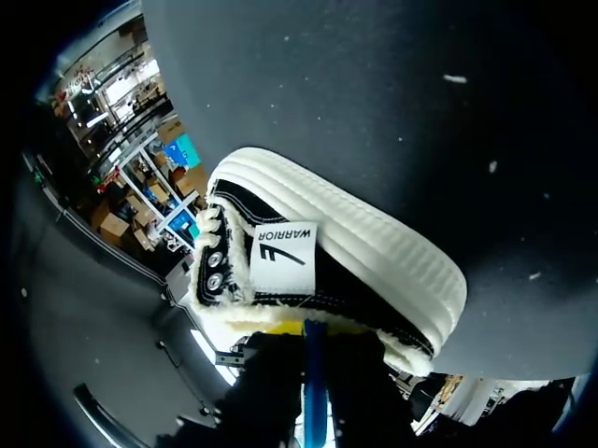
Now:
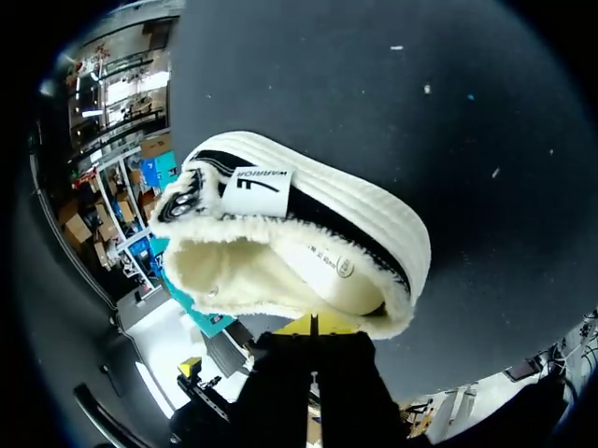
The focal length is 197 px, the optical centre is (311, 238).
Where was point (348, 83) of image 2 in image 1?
[368, 112]
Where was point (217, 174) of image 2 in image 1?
[241, 220]
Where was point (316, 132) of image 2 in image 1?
[336, 163]
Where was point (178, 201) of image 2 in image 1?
[211, 263]
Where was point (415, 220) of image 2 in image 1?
[441, 273]
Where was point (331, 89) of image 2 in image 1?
[346, 116]
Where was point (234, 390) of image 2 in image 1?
hidden
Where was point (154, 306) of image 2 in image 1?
hidden
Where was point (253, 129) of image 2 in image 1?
[265, 143]
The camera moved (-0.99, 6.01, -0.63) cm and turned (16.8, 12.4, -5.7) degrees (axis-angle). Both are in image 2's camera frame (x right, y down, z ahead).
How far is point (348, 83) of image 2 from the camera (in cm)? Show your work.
Same point in image 1: (368, 112)
Lens distortion: too large to triangulate
Depth by eye ≈ 8.3 cm
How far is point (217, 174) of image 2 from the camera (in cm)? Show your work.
Same point in image 1: (241, 220)
Lens distortion: too large to triangulate
Depth by eye ≈ 12.2 cm
